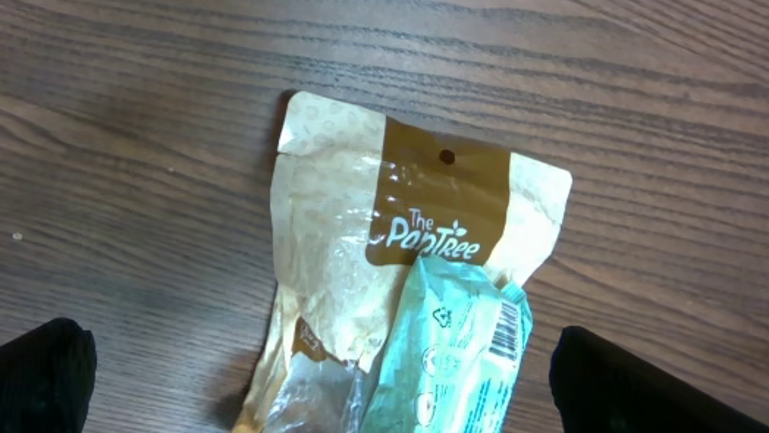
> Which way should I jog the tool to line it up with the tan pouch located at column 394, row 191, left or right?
right
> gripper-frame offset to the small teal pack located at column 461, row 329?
0.061 meters to the right, then 0.073 meters down, then 0.081 meters forward.
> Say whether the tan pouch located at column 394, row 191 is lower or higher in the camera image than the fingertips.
Higher.
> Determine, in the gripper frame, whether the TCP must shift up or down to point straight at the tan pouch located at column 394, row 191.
Down.
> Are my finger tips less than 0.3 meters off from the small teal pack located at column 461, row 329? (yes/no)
Yes.
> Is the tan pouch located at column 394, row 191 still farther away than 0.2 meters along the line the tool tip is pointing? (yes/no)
No.
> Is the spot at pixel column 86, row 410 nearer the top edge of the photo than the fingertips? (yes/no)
No.
